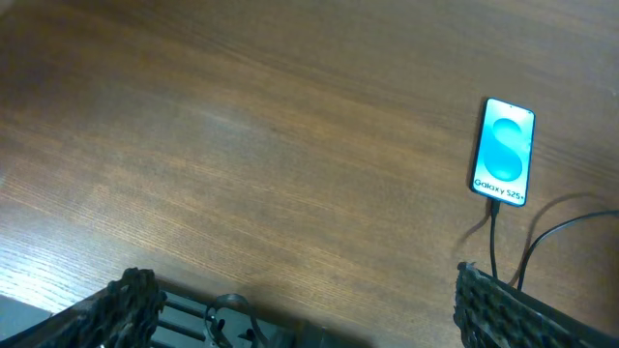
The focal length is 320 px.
<question>fingers to the phone @ <501, 164> how far</question>
<answer>17.1 in.</answer>
